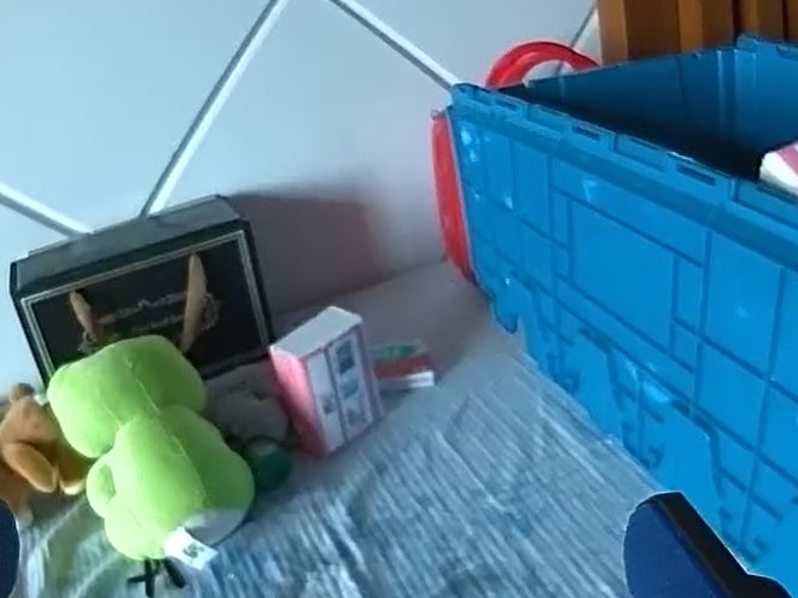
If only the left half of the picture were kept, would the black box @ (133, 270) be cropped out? no
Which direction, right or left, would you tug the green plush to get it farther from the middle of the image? left
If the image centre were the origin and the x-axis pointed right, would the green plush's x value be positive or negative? negative
